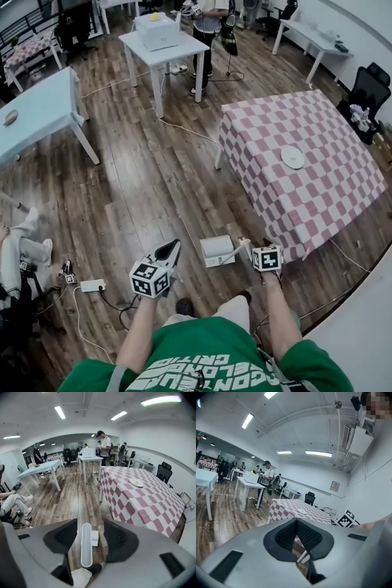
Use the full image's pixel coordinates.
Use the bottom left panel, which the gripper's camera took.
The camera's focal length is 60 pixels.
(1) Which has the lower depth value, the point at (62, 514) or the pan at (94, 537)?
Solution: Looks like the pan at (94, 537).
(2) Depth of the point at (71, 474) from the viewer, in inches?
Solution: About 91.5 in from the camera.
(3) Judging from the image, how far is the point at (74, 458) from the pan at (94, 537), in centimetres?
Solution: ~473.4 cm
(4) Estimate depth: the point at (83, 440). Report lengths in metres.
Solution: The camera is 3.862 m from the point at (83, 440).
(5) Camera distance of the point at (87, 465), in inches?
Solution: Roughly 136.0 in.
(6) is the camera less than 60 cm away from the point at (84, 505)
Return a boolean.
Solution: False
